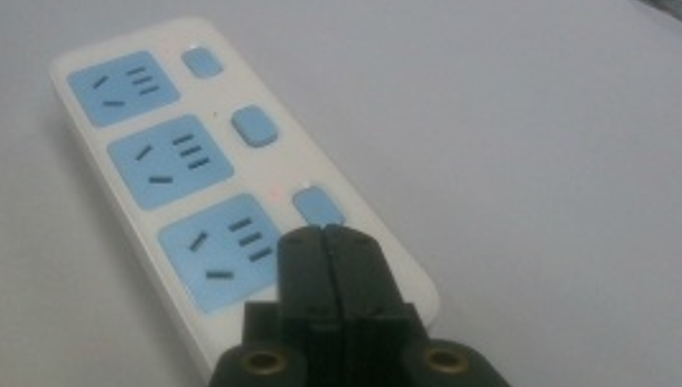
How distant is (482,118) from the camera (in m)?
0.26

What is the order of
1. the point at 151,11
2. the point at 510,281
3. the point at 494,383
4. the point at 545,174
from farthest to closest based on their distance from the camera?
the point at 151,11, the point at 545,174, the point at 510,281, the point at 494,383

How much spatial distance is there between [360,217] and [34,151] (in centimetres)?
13.9

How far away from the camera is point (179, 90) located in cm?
20.7

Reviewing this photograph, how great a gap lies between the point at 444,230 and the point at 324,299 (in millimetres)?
138

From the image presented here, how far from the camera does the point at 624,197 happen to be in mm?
244

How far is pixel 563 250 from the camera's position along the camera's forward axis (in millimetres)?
223

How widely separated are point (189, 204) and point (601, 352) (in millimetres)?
149

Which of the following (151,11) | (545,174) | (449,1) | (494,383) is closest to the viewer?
(494,383)

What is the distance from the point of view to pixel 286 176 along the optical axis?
7.39 inches

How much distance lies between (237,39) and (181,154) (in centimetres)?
10.8

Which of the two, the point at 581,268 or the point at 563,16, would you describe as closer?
the point at 581,268

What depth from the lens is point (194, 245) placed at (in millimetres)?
165

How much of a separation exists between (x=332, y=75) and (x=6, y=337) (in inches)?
7.01

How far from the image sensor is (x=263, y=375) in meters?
0.07

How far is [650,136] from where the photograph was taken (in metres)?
0.27

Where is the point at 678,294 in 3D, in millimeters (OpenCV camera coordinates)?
(123, 38, 217)

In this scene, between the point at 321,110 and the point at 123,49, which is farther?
the point at 321,110

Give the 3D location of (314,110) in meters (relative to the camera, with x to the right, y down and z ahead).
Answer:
(-0.013, -0.037, 0.252)

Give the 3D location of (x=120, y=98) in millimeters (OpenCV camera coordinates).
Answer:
(-82, -36, 200)

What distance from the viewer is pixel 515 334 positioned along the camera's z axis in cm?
19.6

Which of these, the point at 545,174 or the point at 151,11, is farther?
the point at 151,11

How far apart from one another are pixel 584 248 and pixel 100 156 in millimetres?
183
